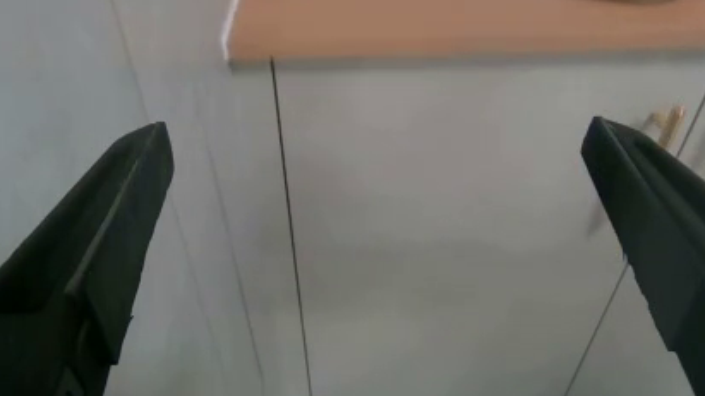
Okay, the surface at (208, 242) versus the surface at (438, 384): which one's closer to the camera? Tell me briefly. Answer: The surface at (208, 242) is closer.
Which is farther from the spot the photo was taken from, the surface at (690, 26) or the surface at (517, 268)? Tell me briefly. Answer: The surface at (517, 268) lies farther out.
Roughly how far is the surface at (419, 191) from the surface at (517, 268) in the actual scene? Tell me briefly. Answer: Roughly 18.7 cm in a straight line.
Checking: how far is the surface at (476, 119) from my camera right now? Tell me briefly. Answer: 51.5 cm, roughly.
